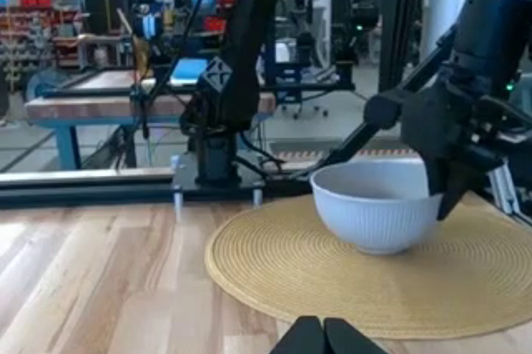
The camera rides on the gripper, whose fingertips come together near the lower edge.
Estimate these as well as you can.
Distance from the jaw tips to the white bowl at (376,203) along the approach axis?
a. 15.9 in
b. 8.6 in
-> a. 15.9 in
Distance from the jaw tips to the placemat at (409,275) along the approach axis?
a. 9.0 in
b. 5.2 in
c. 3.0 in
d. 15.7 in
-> d. 15.7 in
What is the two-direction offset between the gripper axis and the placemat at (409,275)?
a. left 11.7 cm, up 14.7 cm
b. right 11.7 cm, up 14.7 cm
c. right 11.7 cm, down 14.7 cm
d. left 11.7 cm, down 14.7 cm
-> c. right 11.7 cm, down 14.7 cm
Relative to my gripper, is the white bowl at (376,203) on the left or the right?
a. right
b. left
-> a. right
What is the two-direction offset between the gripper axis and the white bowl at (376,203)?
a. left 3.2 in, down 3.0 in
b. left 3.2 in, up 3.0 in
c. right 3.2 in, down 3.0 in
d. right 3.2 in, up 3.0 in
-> c. right 3.2 in, down 3.0 in
